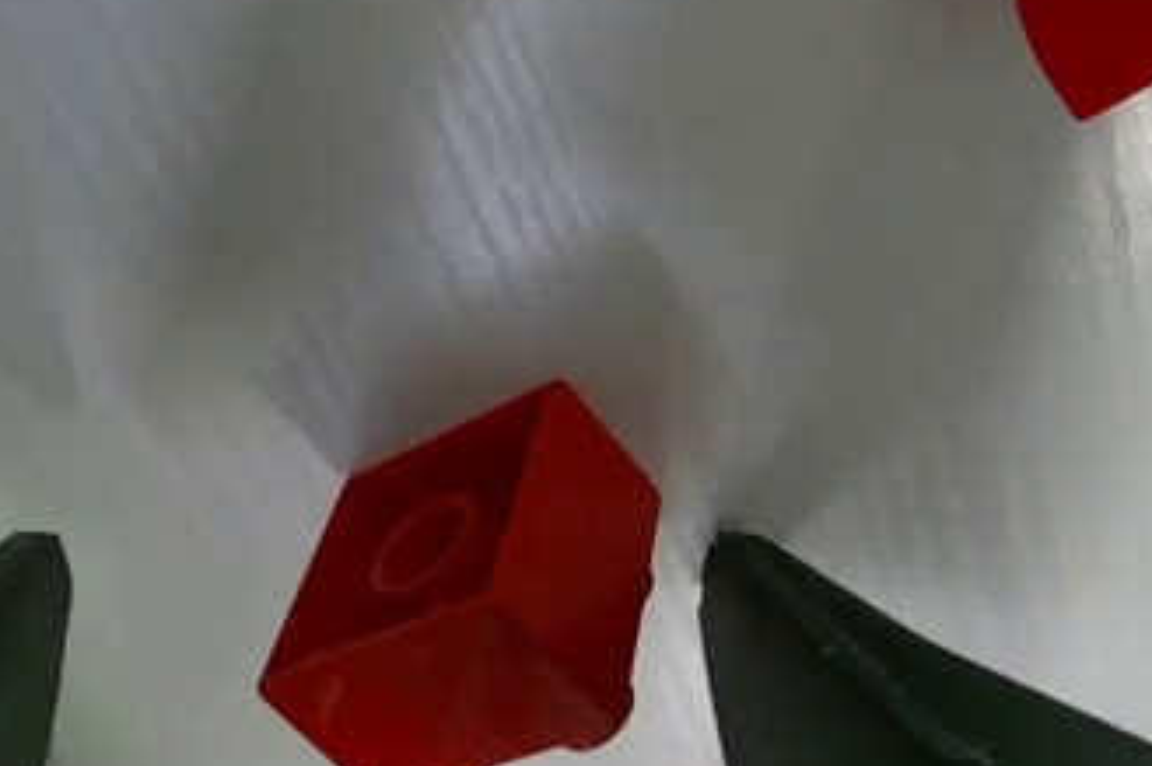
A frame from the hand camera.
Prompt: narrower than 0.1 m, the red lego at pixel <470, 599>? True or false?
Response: true

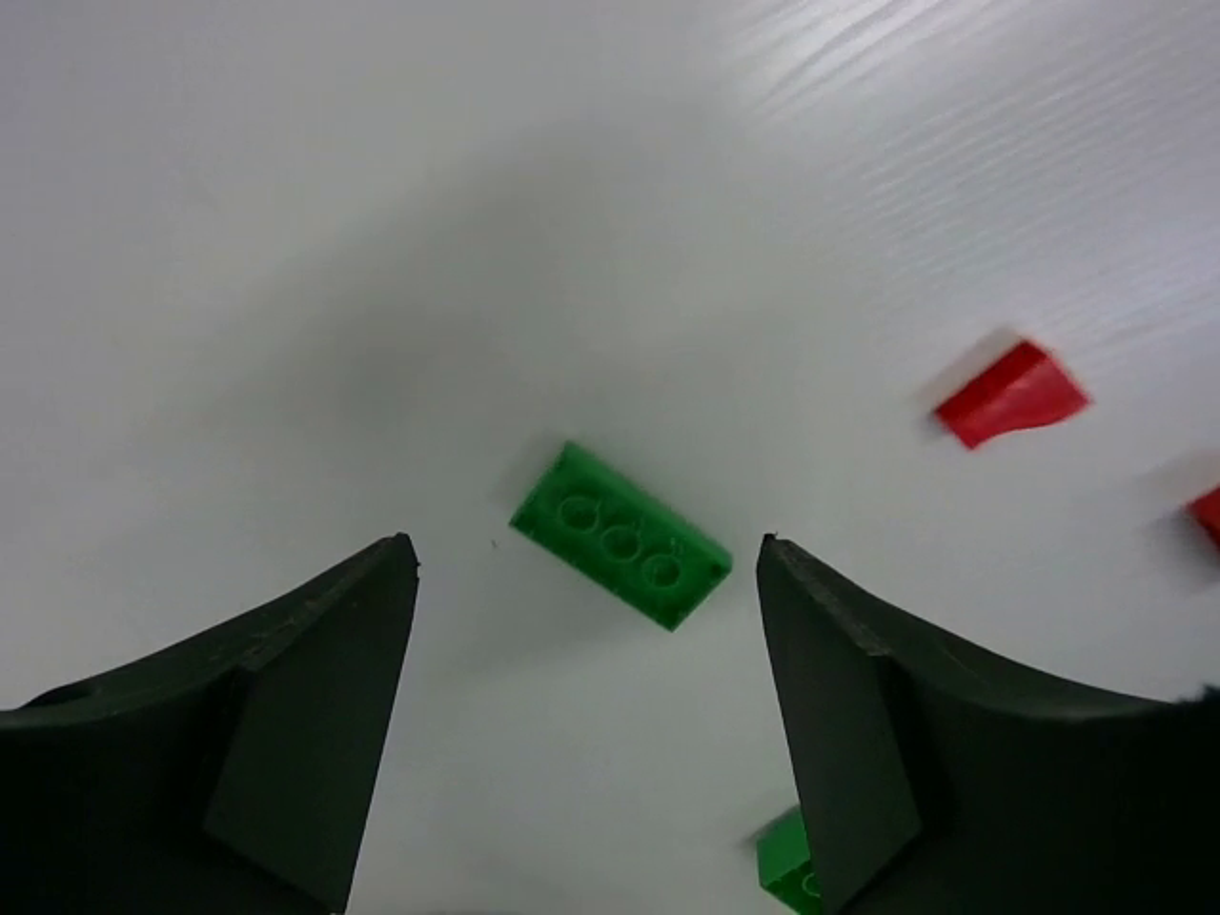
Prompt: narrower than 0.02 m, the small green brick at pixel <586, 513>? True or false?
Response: false

